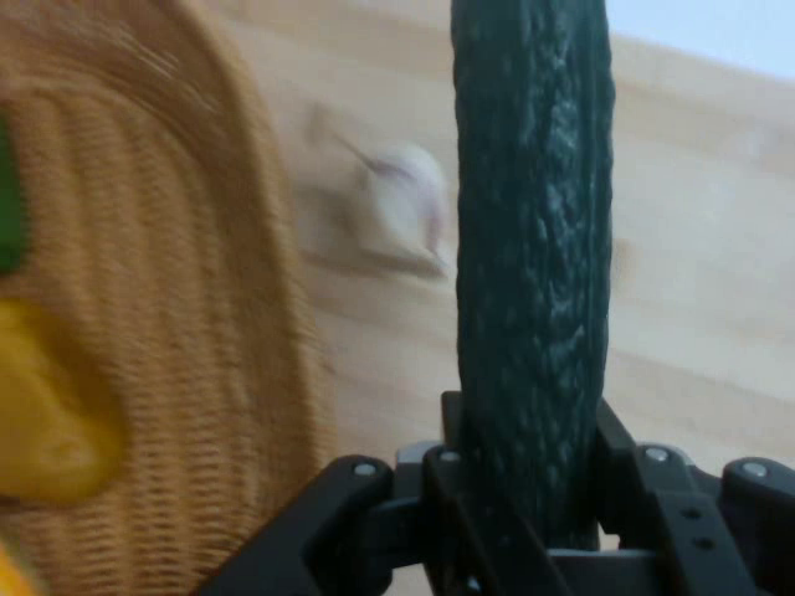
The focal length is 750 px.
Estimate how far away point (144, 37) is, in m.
0.33
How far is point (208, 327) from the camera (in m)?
0.34
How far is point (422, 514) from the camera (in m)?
0.13
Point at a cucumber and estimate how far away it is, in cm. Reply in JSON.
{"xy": [534, 81], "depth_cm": 13.3}
